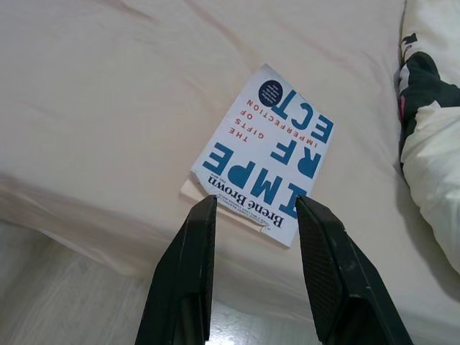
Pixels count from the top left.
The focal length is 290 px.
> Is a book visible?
Yes.
